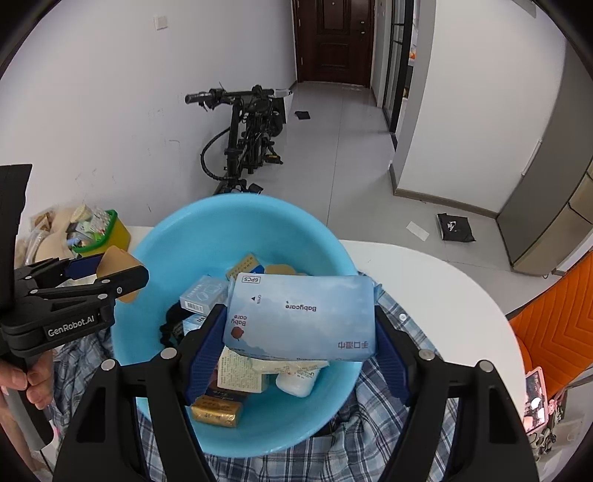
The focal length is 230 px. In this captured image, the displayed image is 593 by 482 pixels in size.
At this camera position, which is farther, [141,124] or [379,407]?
[141,124]

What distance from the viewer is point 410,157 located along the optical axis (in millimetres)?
1218

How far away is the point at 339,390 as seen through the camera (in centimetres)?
17.2

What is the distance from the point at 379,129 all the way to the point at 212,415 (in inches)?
100.30

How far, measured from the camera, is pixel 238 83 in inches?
56.46

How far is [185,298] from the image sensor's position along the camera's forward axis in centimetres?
26.7

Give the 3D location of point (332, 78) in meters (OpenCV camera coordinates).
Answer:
(0.612, -2.808, 2.947)

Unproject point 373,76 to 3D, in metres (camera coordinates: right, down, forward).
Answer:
(1.212, -2.644, 2.617)

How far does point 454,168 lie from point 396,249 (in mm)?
1269

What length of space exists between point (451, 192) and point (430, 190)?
0.17 meters

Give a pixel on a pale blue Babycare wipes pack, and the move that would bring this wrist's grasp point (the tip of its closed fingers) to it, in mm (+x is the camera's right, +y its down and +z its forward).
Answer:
(300, 317), offset (2, -4, -26)

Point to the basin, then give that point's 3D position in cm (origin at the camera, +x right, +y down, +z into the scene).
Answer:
[208, 237], at (-12.1, -1.5, 30.1)

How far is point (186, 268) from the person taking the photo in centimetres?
30.6

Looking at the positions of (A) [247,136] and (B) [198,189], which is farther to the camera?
(B) [198,189]

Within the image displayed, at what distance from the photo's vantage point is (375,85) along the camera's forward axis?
97.44 inches

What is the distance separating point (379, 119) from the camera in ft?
7.24

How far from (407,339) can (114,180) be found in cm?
101.3

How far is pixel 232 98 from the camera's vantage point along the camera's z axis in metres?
0.68

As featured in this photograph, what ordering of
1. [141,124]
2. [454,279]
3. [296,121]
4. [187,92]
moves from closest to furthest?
[454,279] < [141,124] < [187,92] < [296,121]
